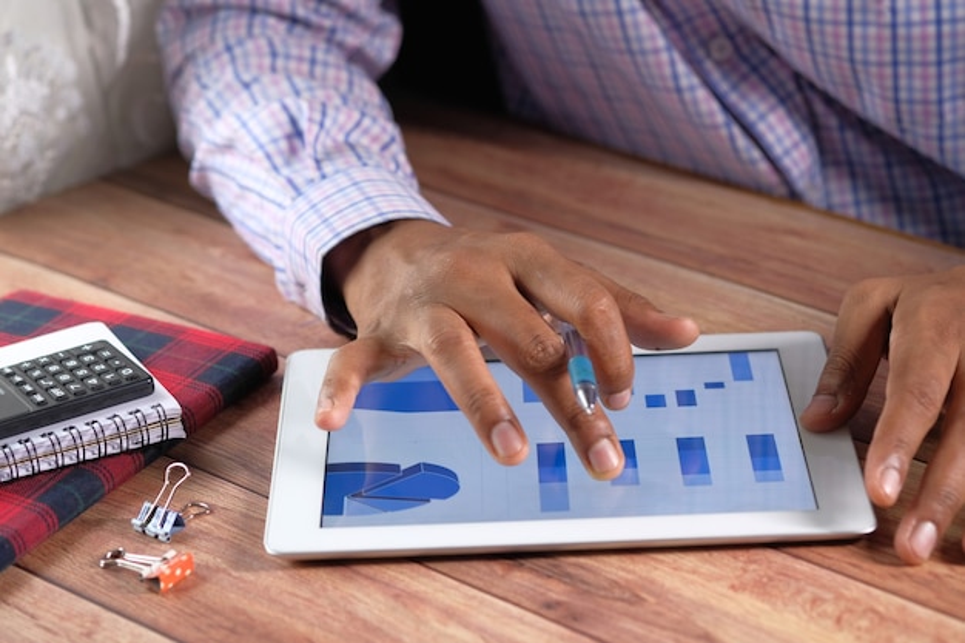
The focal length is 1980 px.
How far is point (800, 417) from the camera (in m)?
0.840
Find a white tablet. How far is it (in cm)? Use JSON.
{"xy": [548, 498], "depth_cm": 80.7}
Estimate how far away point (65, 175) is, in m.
1.127
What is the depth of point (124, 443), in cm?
84.4
